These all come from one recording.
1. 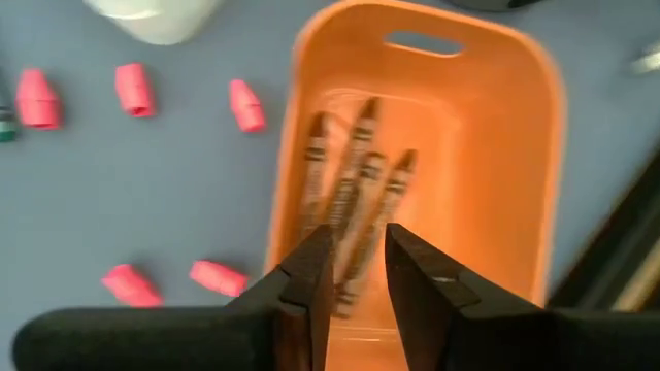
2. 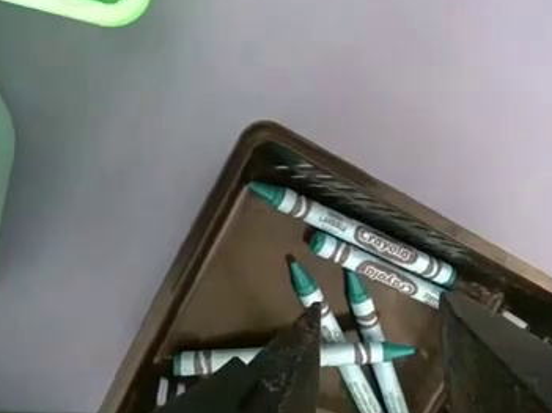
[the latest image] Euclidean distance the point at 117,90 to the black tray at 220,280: 7.6 centimeters
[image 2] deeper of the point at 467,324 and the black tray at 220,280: the black tray at 220,280
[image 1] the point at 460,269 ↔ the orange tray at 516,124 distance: 9.8 centimeters
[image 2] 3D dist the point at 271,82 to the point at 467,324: 12.3 centimeters
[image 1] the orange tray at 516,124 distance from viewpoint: 14.3 centimeters
